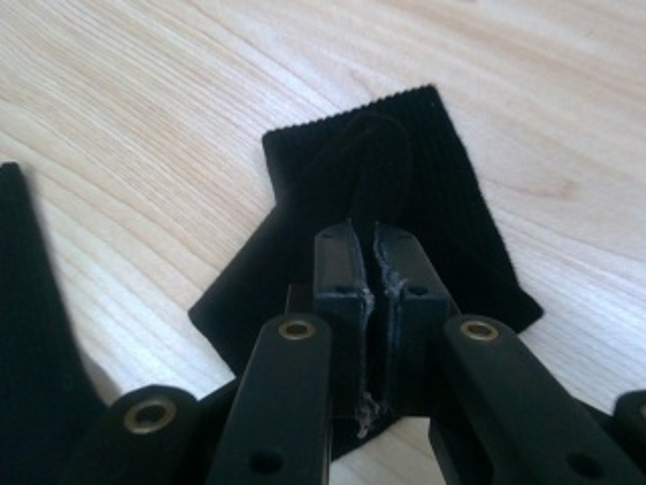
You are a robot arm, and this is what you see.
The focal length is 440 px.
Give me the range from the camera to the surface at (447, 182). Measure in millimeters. 165 millimeters
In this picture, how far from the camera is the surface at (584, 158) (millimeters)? 163 millimeters
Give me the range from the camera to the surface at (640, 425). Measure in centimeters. 5.5 centimeters
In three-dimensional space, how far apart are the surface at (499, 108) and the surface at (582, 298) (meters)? 0.078 meters
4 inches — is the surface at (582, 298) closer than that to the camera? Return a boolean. False
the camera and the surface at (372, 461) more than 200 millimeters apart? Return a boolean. False
